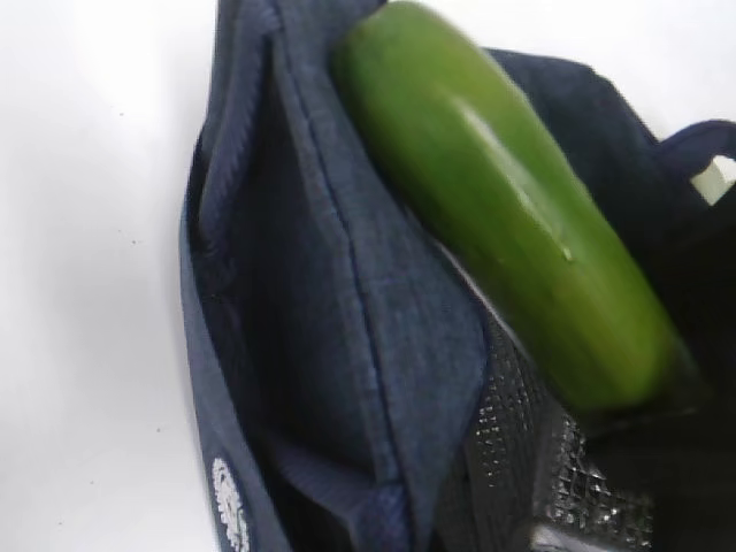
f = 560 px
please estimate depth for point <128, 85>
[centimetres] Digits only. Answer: 18
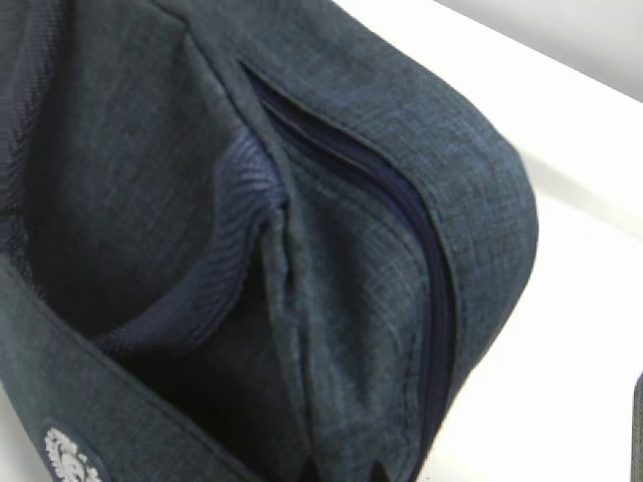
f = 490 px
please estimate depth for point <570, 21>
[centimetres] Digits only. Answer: 42
